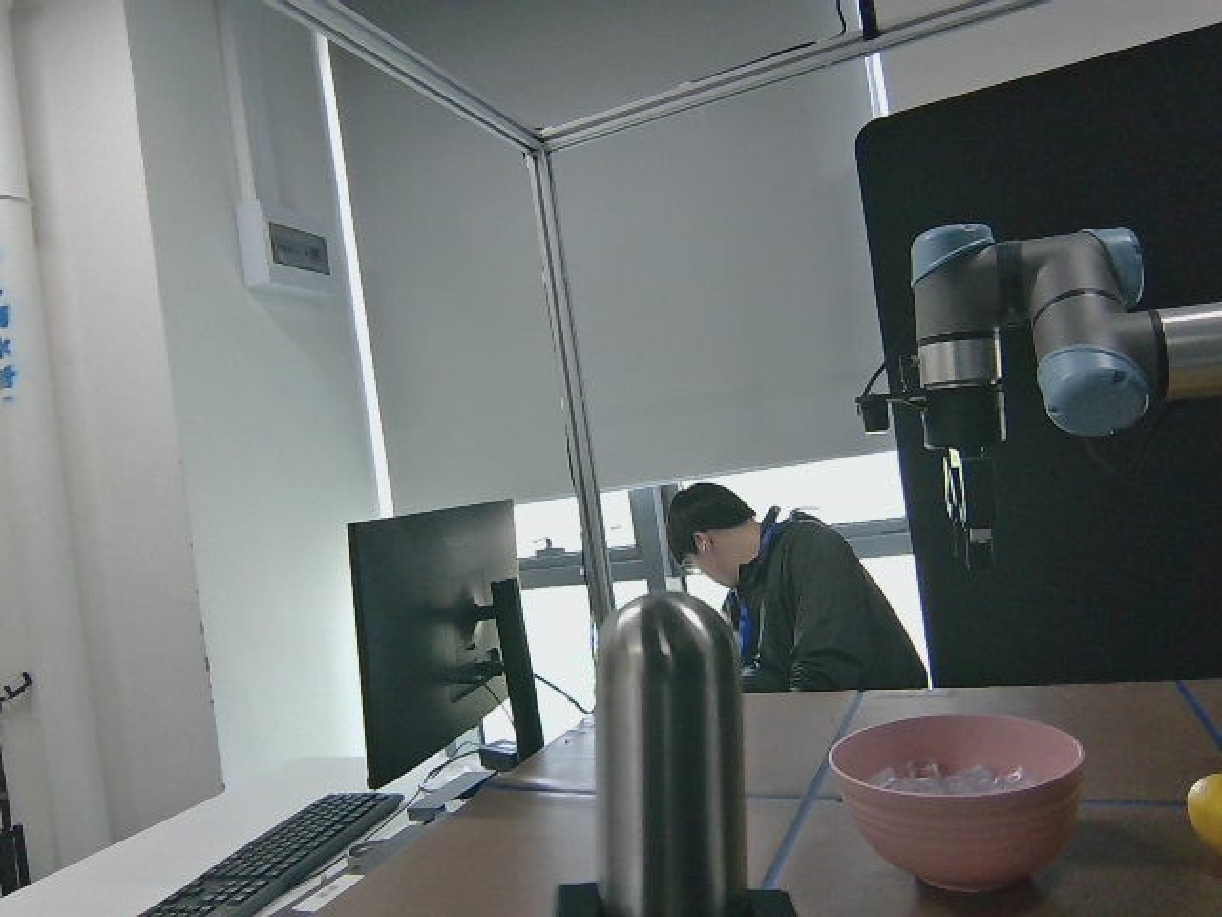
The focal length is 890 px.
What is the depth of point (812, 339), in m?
2.583
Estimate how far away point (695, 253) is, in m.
2.704
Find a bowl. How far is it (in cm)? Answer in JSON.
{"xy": [982, 835], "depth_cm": 64.5}
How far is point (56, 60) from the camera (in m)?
2.531
